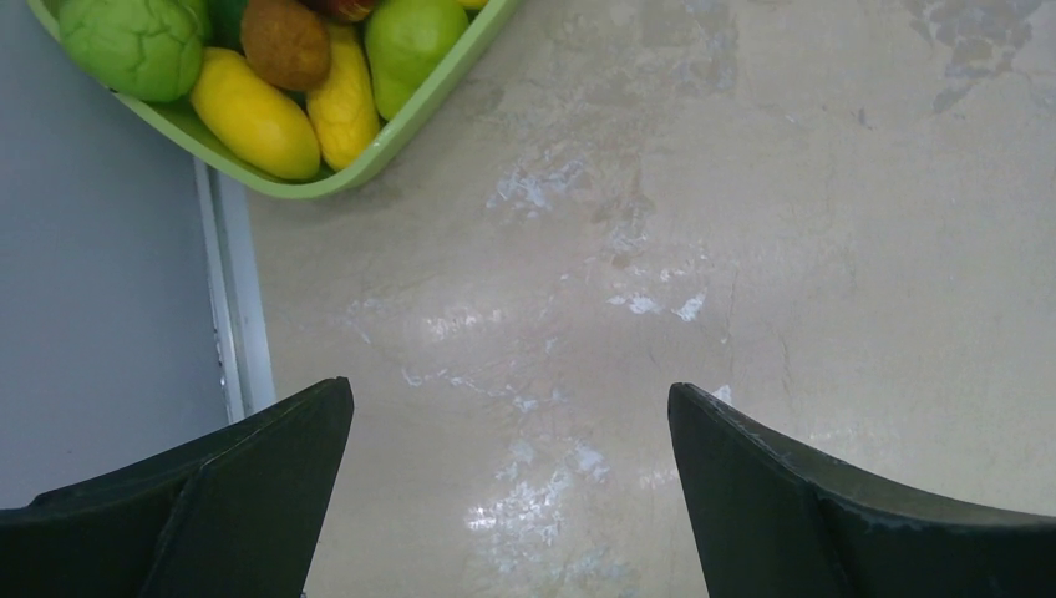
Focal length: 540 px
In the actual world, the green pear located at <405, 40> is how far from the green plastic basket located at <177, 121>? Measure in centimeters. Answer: 15.6 cm.
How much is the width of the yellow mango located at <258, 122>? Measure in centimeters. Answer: 4.9 cm.
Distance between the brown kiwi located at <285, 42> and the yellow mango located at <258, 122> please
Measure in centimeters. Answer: 5.3 cm.
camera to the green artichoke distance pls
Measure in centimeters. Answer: 31.4 cm.
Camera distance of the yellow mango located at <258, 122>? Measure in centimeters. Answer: 34.3 cm.
